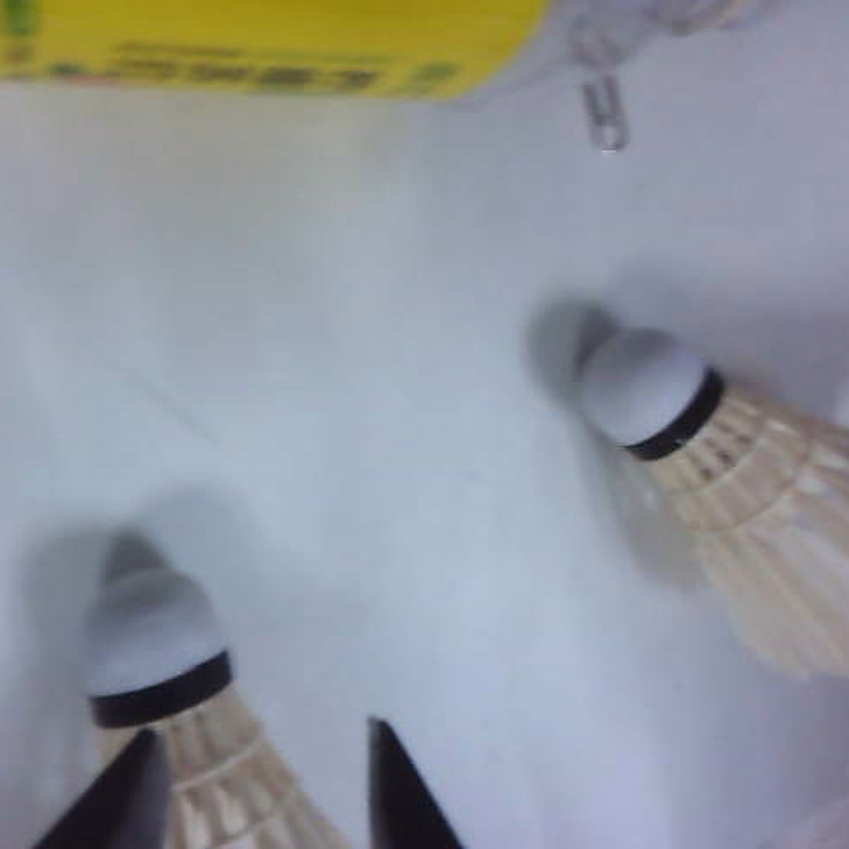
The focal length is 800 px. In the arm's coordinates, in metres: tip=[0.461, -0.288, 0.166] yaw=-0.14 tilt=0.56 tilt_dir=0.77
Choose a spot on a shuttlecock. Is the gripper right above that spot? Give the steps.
Shuttlecock: pixel (782, 496)
Spot straight below the gripper: (185, 607)
Offset right in the image ≈ 0.126 m
Offset up in the image ≈ 0.019 m
Image right, in the arm's axes = (cos(yaw), sin(yaw)) = (cos(-0.14), sin(-0.14)) = (0.990, -0.140)
Image up, in the arm's axes = (-sin(yaw), cos(yaw)) = (0.140, 0.990)
Move = offset right * image right + offset up * image up = 0.126 * (0.990, -0.140) + 0.019 * (0.140, 0.990) = (0.127, 0.001) m
Goal = tip + move = (0.461, -0.288) + (0.127, 0.001) = (0.588, -0.287) m
Length of the move = sqrt(0.127^2 + 0.001^2) = 0.127 m
Lined up (within 0.02 m)? 0.127 >= 0.02, so no
